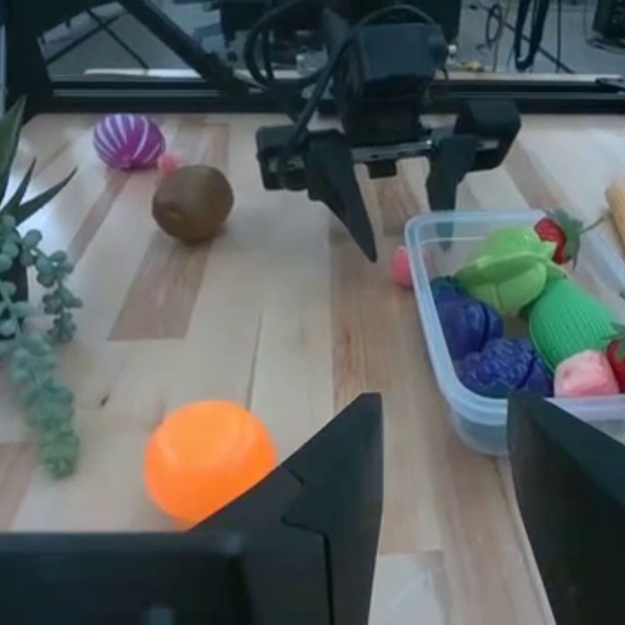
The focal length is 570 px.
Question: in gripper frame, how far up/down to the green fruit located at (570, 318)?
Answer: down 4.8 cm

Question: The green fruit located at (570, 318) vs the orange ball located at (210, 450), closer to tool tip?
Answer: orange ball

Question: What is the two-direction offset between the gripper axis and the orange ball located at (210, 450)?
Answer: left 8.2 cm, down 7.1 cm

